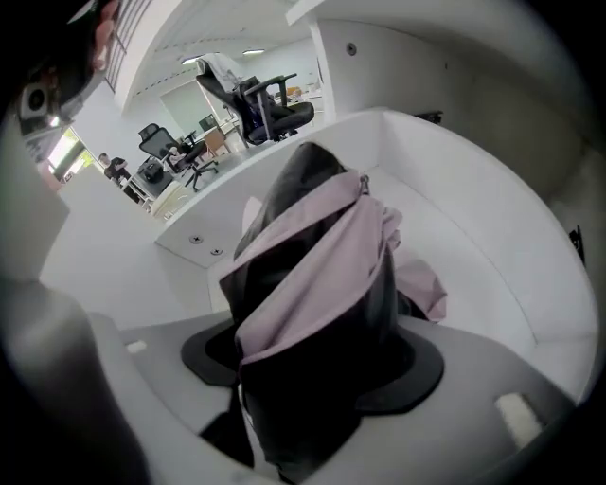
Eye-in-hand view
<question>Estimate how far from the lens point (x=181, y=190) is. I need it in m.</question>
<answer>0.835 meters</answer>
